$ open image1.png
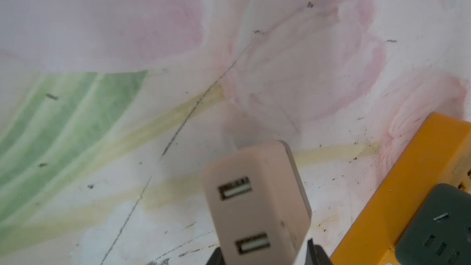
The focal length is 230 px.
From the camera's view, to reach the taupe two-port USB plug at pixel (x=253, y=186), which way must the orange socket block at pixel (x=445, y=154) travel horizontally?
left
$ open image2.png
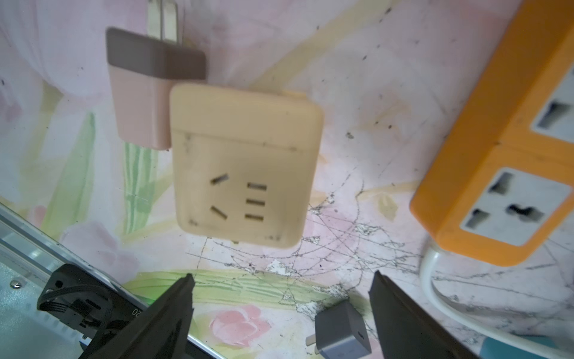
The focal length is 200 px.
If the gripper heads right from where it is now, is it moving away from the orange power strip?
no
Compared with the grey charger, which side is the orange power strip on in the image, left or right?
right
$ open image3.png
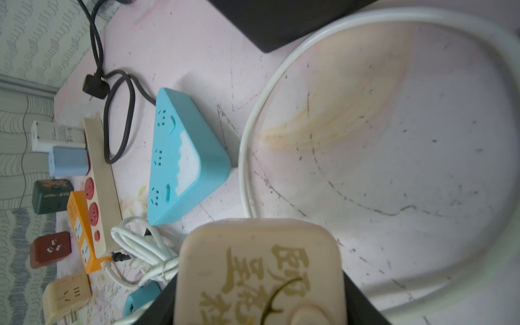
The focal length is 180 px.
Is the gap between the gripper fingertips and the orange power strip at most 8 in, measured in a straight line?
no
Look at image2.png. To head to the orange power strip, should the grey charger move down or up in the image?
up
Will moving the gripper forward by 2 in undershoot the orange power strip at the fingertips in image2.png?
no
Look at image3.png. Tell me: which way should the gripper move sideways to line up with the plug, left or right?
left
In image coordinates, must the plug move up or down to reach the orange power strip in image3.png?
down
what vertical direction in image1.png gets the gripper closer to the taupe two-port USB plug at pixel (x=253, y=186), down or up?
up
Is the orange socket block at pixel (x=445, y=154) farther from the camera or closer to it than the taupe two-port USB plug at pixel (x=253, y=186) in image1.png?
farther
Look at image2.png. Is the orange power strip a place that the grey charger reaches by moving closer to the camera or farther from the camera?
closer
